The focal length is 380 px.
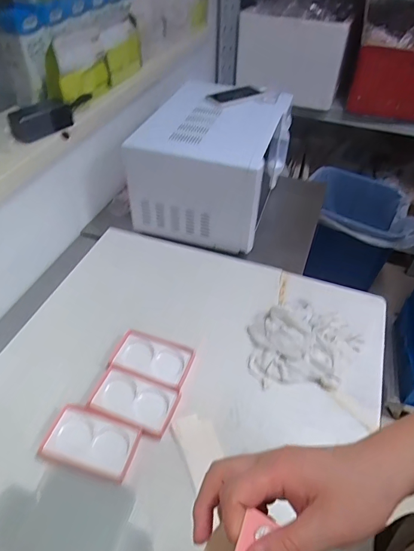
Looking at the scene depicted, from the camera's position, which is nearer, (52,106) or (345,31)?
(52,106)

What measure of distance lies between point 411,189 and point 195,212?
1373 mm

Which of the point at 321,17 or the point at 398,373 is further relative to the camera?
the point at 398,373

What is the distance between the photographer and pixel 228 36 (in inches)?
54.09

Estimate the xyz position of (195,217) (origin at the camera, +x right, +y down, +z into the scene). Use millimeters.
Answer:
(-28, -140, 924)

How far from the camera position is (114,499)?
567mm

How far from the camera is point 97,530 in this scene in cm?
54.1

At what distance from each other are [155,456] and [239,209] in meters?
0.54

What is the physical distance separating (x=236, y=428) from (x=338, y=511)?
415mm

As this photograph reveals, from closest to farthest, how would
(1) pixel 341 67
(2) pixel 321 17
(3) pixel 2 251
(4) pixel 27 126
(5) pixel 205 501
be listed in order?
(5) pixel 205 501
(4) pixel 27 126
(3) pixel 2 251
(2) pixel 321 17
(1) pixel 341 67

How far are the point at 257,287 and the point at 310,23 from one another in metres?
0.89

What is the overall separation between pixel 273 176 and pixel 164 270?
0.43 m

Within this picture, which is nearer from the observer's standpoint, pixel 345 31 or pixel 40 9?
pixel 40 9

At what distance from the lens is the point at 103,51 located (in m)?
0.92

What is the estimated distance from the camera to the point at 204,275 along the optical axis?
931mm

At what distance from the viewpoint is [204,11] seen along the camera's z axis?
4.418ft

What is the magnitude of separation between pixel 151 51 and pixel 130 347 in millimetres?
889

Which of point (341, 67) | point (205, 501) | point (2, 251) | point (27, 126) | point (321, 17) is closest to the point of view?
point (205, 501)

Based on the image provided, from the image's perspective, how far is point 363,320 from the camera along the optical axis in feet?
2.64

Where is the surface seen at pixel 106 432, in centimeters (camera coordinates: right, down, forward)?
(-16.4, 25.7, 62.5)

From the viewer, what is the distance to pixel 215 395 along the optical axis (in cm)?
68.5

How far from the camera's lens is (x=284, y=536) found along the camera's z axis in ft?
0.83

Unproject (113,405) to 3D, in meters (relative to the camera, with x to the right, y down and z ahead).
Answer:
(-0.161, 0.225, 0.659)
